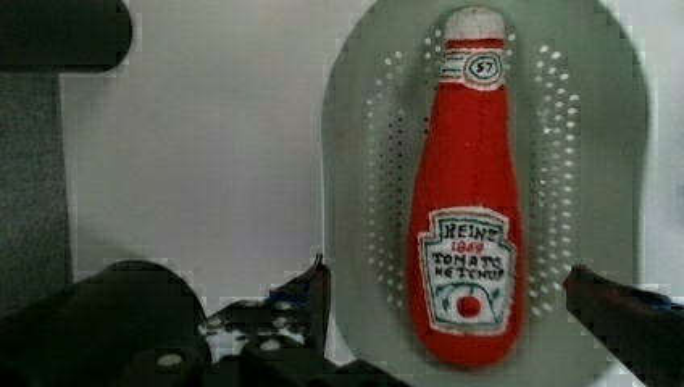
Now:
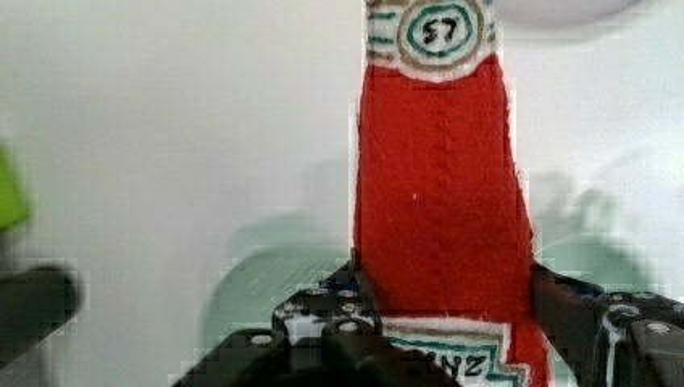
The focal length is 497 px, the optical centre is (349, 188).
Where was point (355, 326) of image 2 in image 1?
on the gripper
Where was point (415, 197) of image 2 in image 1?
moved
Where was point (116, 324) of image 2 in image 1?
out of view
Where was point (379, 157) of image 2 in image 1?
moved
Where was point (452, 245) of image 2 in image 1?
moved
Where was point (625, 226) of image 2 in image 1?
out of view
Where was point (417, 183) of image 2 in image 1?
moved
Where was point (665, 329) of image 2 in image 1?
on the gripper
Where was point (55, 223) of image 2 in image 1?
out of view
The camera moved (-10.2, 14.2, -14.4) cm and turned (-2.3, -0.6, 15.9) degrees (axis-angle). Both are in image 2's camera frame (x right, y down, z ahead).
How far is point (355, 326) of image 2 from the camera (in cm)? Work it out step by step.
Same point in image 1: it moves with the camera, so can't triangulate
Depth ≈ 10.9 cm
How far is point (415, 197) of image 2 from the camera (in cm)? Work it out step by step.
Same point in image 1: it moved, so can't triangulate
Depth ≈ 13.9 cm
